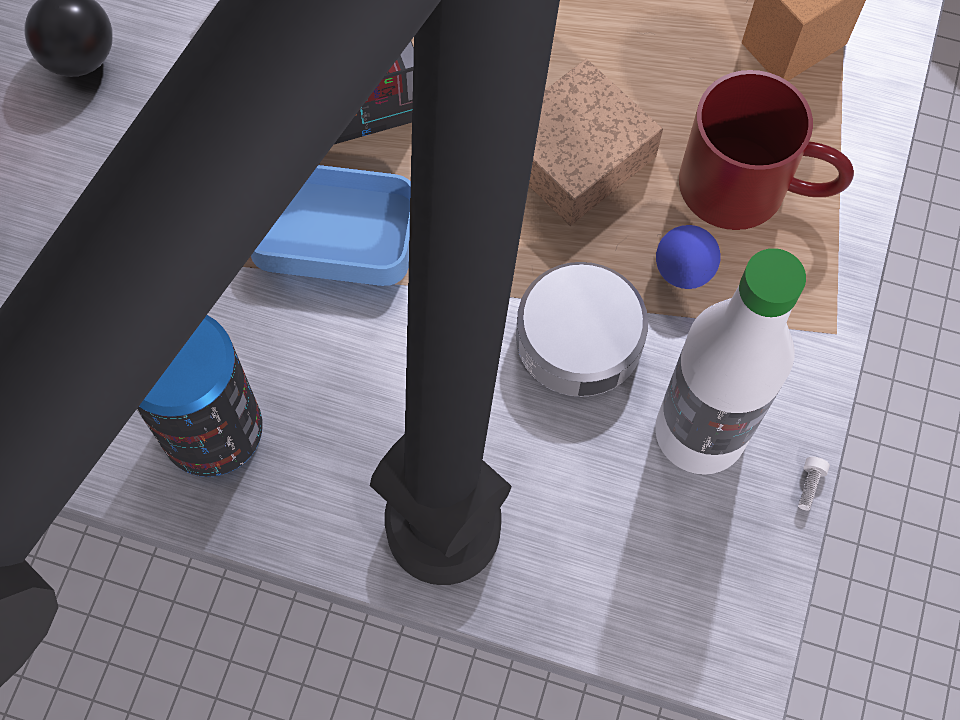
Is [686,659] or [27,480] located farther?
[686,659]

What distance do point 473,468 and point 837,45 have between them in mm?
481

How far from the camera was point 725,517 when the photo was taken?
2.809 ft

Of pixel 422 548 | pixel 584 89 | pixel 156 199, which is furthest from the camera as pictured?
pixel 584 89

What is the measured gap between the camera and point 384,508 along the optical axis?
857 mm

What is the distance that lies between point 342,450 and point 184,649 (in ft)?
2.49

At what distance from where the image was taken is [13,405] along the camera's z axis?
12.82 inches

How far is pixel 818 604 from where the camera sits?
156.1 cm

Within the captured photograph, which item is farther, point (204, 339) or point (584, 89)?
point (584, 89)

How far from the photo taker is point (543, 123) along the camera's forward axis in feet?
3.02

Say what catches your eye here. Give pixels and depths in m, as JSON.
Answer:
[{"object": "bolt", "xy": [812, 480], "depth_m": 0.854}, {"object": "can", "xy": [204, 406], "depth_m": 0.756}]

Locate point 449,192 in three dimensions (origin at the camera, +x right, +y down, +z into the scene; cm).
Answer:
(-1.0, -5.6, 45.1)

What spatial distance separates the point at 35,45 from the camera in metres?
0.94

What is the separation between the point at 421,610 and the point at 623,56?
431mm

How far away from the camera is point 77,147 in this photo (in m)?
0.95

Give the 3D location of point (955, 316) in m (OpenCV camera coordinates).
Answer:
(0.600, -0.055, 1.701)

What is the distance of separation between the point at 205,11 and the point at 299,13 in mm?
734

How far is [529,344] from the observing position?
2.831ft
